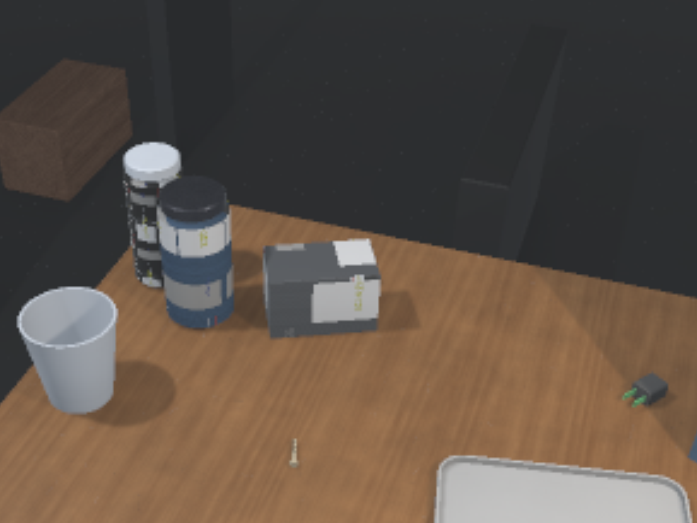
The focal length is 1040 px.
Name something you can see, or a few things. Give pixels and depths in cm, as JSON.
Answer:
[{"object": "cup", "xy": [73, 367], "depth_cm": 94.1}]

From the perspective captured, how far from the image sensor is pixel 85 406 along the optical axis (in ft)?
3.223

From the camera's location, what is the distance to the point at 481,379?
1051mm

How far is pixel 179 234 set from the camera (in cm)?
102.5

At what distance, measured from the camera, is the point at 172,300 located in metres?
1.082

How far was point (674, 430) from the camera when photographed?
1001 mm

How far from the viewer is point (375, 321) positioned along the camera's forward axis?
3.606 feet

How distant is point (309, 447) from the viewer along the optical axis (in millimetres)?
963

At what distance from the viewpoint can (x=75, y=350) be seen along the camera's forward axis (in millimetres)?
928
